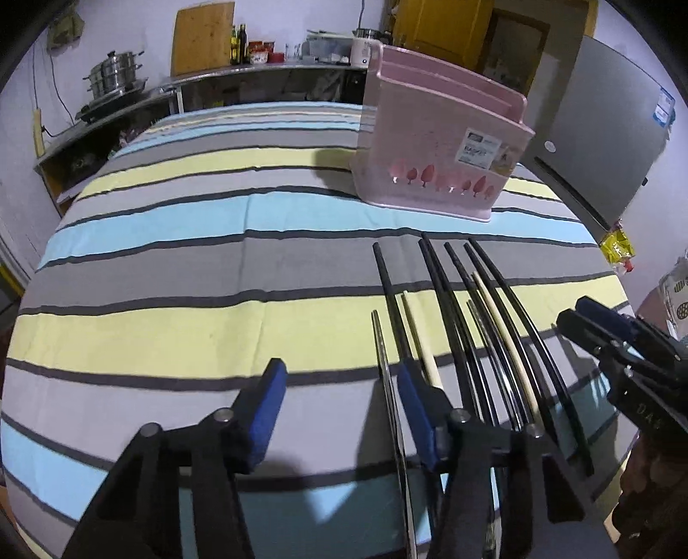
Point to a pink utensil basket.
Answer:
[434,159]

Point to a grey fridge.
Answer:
(602, 142)

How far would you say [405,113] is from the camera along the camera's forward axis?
15.2 centimetres

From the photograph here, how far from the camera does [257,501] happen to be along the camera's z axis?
0.088m

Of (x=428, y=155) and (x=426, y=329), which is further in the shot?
(x=428, y=155)

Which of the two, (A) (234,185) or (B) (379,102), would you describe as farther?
(A) (234,185)

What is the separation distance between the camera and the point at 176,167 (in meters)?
0.222

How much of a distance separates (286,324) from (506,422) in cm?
14.4

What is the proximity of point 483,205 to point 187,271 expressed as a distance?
260 millimetres

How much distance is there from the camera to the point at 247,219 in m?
0.185

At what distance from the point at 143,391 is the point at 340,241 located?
0.521 ft

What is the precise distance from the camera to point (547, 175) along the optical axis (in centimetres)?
81.3

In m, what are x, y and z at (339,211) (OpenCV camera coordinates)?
(-0.001, -0.066, 0.202)

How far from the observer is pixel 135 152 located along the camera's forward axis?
0.247 m

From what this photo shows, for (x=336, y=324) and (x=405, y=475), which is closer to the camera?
(x=405, y=475)

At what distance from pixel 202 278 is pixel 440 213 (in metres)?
0.204

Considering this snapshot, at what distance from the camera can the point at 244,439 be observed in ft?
0.222

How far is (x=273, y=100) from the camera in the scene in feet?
3.874

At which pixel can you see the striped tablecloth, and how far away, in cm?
(172, 310), 13.6 cm

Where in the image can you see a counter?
[209,72]

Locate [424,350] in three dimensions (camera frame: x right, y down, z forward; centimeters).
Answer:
(4.7, 3.1, 14.3)
